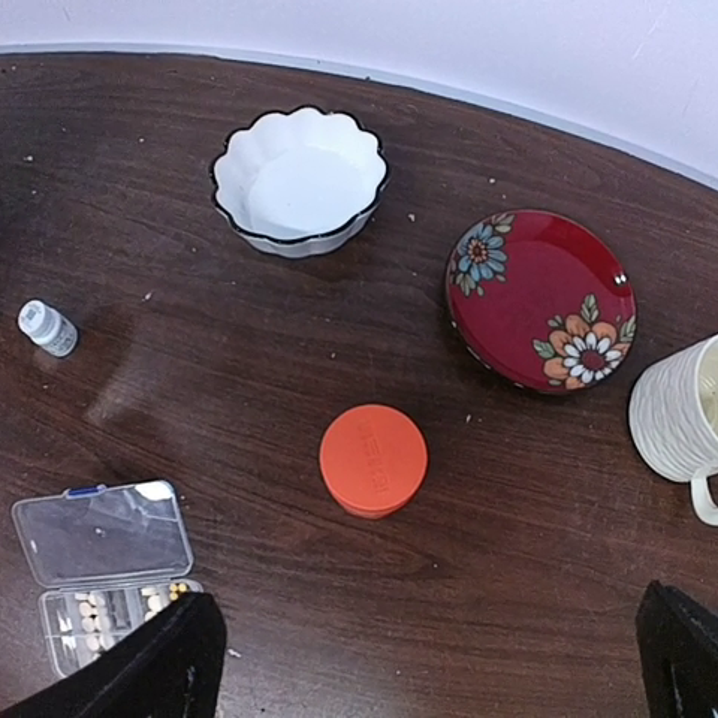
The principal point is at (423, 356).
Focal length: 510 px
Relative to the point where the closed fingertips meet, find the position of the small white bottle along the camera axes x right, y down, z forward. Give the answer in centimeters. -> [-27.4, -7.8, 20.1]
